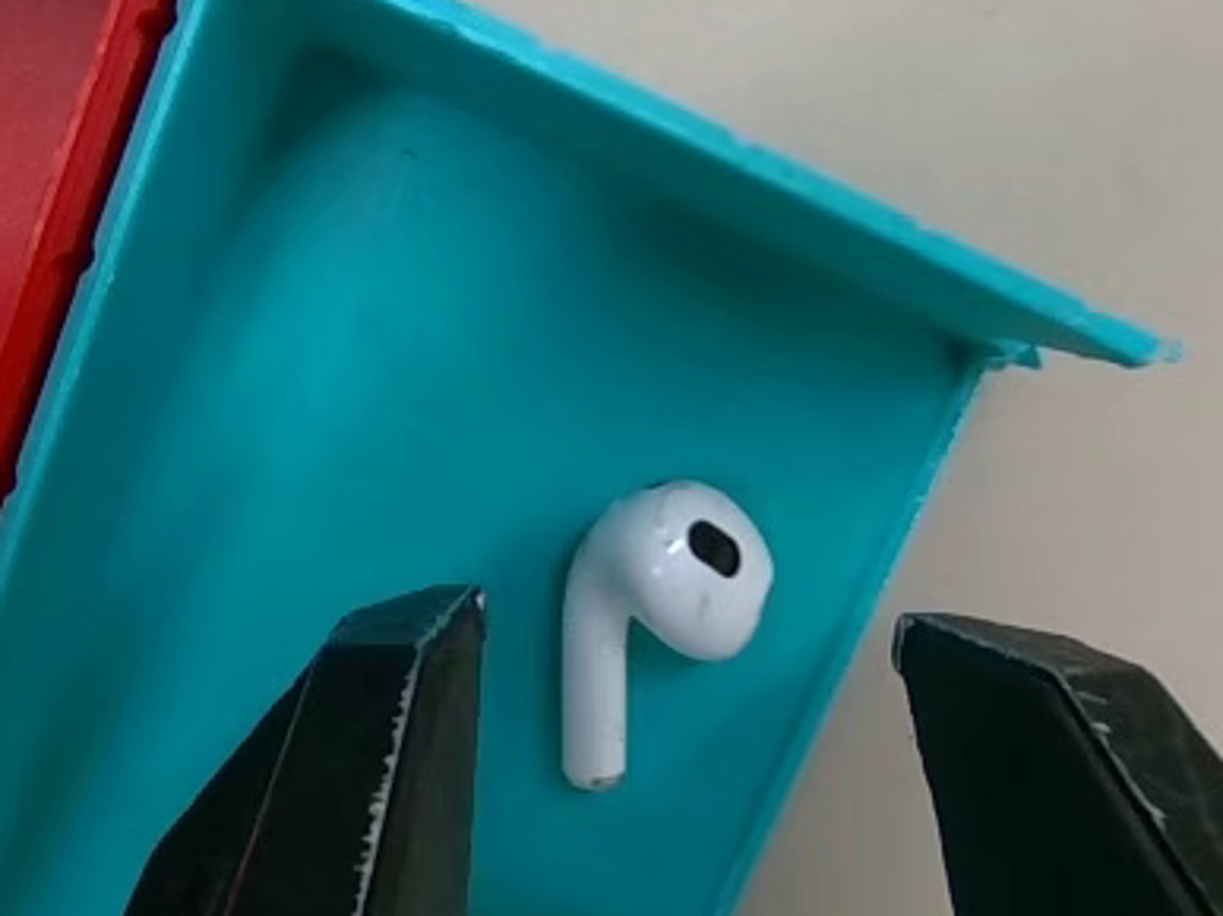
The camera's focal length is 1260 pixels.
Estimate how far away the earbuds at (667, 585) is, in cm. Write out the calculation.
Real size ≈ 2.4 cm
Edges: (560, 703), (737, 510)
Size in pixels = sqrt((737 - 560)^2 + (703 - 510)^2) = 262 px
Depth = focal length * real size / size in pixels = 1260 * 2.4 / 262 = 11.5 cm
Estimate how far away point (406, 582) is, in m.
0.116
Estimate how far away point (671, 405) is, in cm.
11.5
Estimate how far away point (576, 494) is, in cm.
11.6
